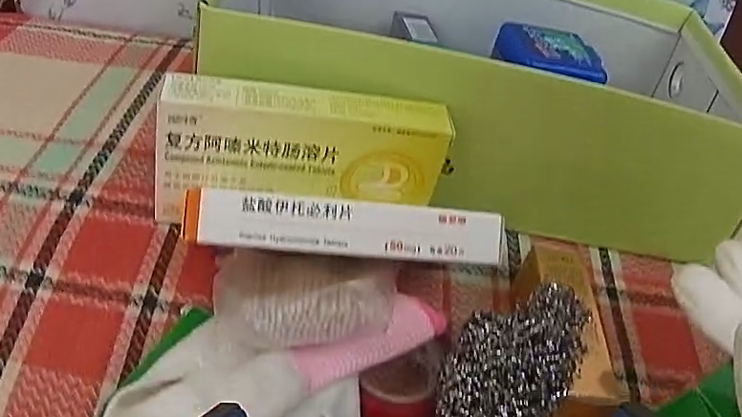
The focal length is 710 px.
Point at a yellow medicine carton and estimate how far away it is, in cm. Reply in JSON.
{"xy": [300, 153], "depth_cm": 28.6}
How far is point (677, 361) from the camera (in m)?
0.32
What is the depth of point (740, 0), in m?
0.44
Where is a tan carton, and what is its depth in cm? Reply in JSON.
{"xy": [596, 376], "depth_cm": 25.8}
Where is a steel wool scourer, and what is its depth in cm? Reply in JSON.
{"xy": [506, 387], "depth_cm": 22.6}
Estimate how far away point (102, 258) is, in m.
0.28
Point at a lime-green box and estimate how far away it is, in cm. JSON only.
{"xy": [534, 167], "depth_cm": 32.7}
